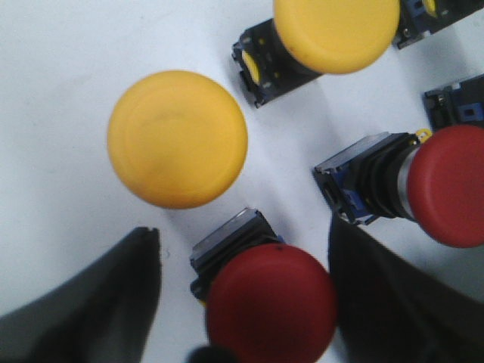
- Fingers open to 2.6 centimetres. Is the yellow button at (177, 134) narrow enough for them?
- no
- Given that the yellow button at (177, 134) won't move, must the red button at (446, 174) go left or right to reach it?
- left
